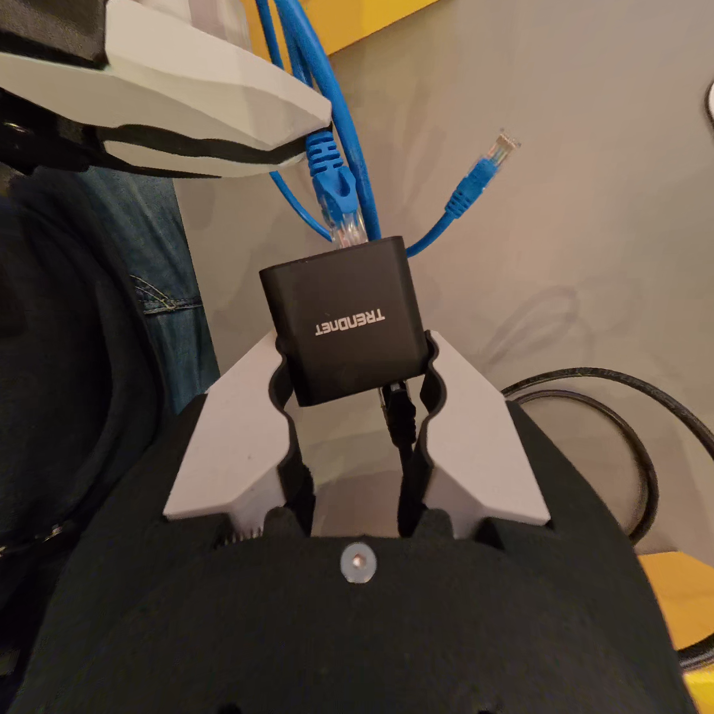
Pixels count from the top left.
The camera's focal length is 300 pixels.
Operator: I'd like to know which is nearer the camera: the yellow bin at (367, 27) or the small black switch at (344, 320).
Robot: The small black switch
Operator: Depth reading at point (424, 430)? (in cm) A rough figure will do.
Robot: 8 cm
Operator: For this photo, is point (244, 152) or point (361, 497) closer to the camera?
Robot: Point (244, 152)
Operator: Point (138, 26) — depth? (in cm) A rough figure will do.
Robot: 7 cm
